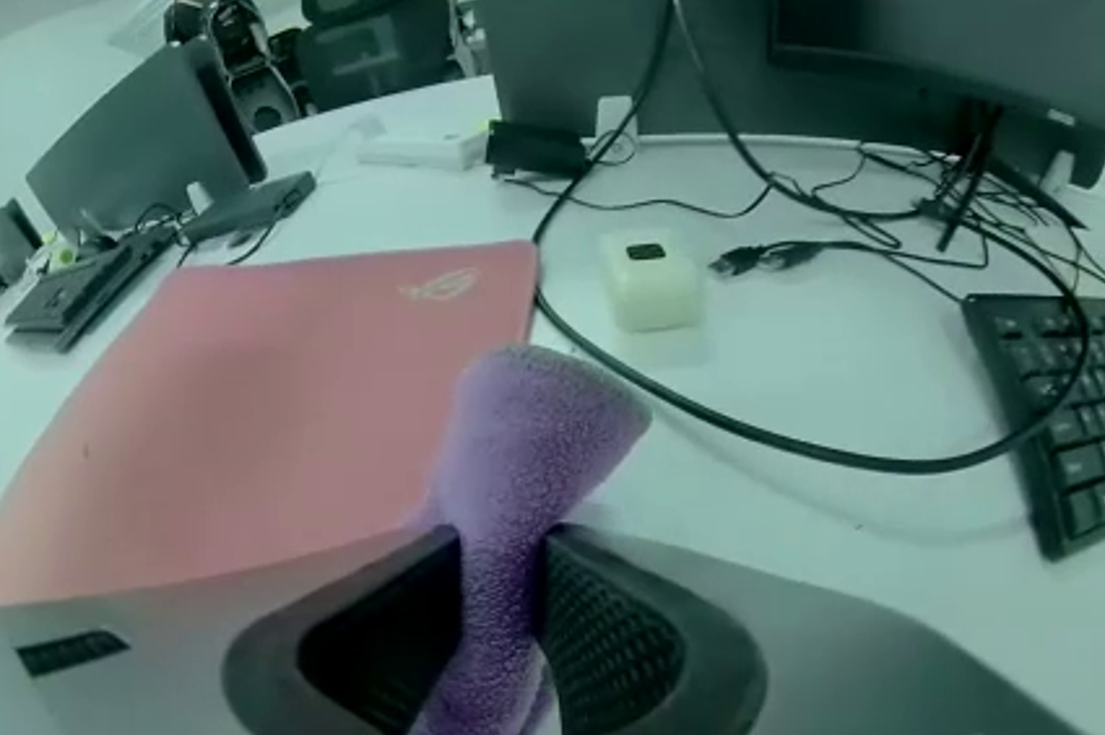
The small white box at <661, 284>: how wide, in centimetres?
About 5 cm

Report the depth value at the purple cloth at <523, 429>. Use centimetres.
About 10 cm

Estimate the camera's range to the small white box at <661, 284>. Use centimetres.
About 19 cm

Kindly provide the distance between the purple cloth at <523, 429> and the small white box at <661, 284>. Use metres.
About 0.13 m

